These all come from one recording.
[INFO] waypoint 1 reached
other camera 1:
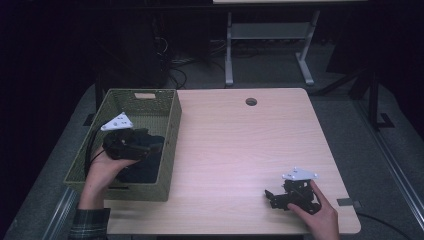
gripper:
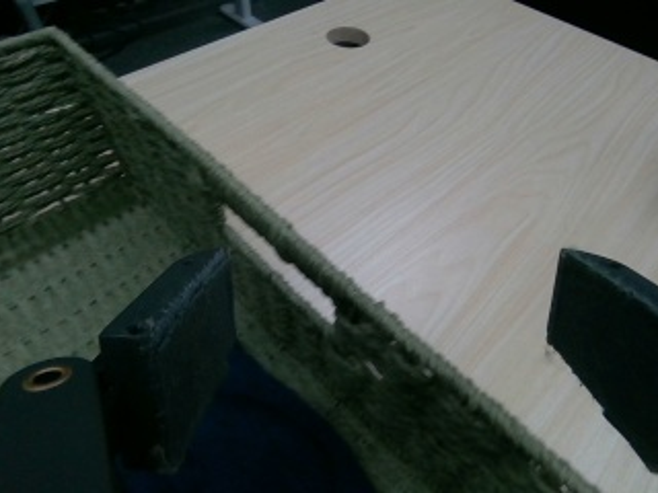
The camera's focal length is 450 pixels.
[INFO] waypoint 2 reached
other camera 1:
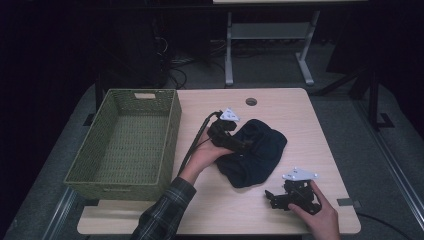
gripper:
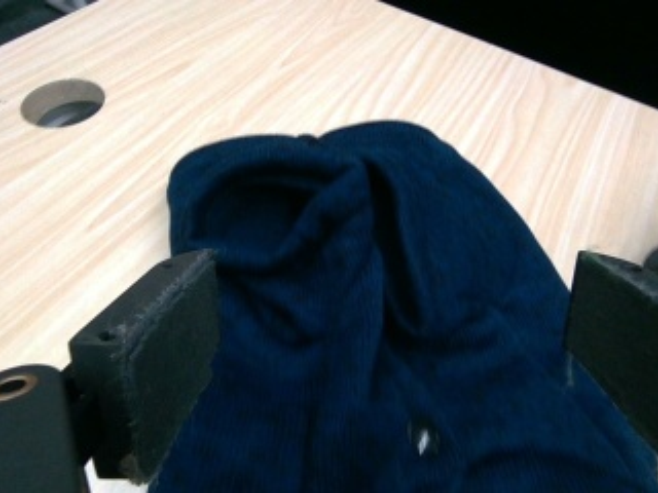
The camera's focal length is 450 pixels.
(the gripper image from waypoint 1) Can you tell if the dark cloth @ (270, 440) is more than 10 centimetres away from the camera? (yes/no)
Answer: yes
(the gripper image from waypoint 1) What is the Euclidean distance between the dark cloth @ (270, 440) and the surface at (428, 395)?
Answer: ~8.6 centimetres
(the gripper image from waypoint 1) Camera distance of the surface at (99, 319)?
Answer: ~27.1 centimetres
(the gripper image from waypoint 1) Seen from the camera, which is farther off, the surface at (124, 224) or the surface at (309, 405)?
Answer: the surface at (124, 224)
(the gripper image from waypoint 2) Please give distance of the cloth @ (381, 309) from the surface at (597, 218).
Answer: ~16.0 centimetres
